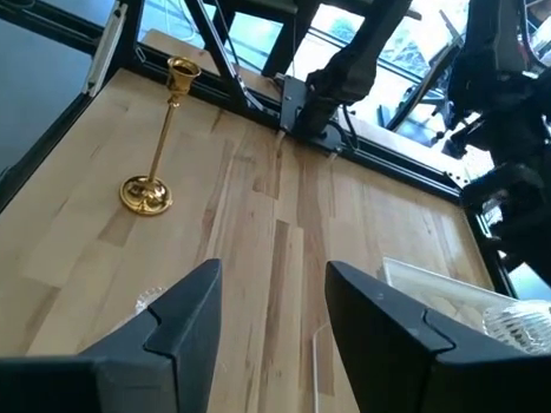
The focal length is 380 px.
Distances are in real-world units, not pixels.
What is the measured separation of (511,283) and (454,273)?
107mm

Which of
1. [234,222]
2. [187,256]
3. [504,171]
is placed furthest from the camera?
[234,222]

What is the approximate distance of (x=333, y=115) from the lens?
30.30 inches

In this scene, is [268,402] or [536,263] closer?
[536,263]

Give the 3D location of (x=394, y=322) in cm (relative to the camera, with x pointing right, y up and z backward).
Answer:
(2.1, -2.1, -7.1)

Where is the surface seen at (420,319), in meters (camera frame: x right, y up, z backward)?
(0.026, -0.021, -0.073)

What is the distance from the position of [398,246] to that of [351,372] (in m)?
0.584

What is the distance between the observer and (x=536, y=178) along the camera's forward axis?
318 millimetres

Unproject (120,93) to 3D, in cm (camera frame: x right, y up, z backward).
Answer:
(-25.1, 18.3, -60.2)

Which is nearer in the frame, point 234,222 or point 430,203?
point 234,222

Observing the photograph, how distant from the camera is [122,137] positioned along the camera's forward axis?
54.0 centimetres

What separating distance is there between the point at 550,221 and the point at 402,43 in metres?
3.482

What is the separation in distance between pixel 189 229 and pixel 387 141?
53.9cm

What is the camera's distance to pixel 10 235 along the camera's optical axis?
37.7cm

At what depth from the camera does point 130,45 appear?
2.028 ft

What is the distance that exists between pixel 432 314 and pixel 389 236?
59.7 centimetres

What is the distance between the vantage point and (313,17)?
3.592 feet

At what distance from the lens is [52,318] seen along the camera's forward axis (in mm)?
346

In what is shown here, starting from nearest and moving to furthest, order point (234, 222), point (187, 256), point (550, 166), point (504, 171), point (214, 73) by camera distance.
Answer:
point (504, 171) → point (550, 166) → point (187, 256) → point (234, 222) → point (214, 73)

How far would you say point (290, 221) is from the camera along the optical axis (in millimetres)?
576

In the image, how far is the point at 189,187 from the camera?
0.533 metres

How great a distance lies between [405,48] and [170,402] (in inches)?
148.36

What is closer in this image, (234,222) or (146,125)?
(234,222)
